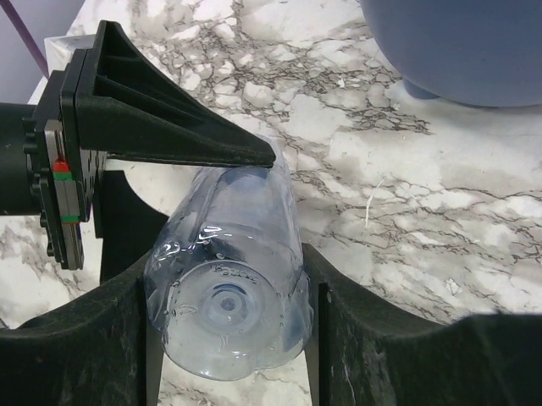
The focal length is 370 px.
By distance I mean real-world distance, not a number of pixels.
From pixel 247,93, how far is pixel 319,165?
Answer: As the crow flies, pixel 247,93 to pixel 319,165 is 12 cm.
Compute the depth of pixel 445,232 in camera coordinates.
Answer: Looking through the camera, pixel 445,232 is about 27 cm away.
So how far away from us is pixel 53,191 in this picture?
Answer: From the lens, pixel 53,191 is about 15 cm away.
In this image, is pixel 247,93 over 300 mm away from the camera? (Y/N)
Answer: Y
